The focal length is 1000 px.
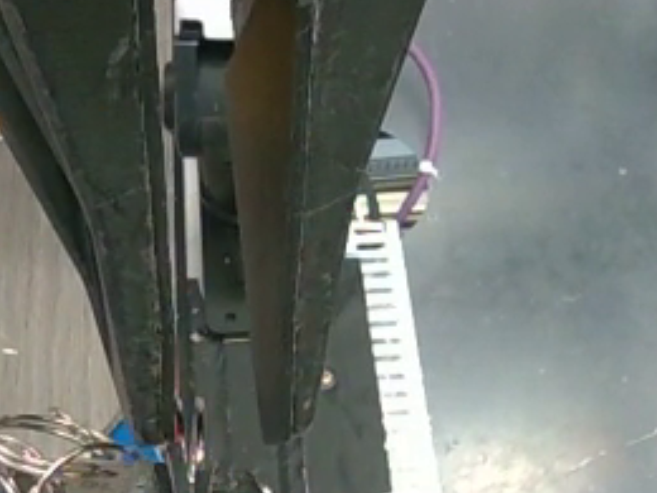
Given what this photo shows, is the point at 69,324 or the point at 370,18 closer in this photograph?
the point at 370,18

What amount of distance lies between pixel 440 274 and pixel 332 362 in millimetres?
85

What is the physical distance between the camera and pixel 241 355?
21.93 inches

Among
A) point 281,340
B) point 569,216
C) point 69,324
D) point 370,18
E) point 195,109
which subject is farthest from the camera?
point 569,216

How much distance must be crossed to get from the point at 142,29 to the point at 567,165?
54.4cm

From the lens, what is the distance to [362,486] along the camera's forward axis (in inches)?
20.34

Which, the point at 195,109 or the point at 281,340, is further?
the point at 195,109

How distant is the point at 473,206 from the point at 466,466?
0.542ft

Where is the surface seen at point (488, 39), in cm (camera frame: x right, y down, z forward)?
(10.3, -13.4, 68.4)

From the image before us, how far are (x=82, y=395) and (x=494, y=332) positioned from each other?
0.234 metres

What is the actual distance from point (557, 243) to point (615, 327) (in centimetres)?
6.1

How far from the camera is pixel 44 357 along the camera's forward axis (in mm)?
553

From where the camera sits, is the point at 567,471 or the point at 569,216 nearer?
the point at 567,471

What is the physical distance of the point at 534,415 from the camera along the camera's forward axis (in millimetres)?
544

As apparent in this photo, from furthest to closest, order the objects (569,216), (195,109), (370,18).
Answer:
(569,216)
(195,109)
(370,18)

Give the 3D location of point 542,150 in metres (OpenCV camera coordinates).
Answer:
(0.129, -0.057, 0.637)

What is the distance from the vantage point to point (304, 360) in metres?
0.141

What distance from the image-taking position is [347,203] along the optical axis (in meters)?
0.131

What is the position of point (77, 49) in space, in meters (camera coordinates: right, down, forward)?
(-0.028, -0.022, 0.111)

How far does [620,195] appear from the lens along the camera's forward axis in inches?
24.42

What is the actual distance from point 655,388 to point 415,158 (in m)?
0.194

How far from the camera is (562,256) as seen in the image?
0.596 m

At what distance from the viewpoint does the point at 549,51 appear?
0.680m
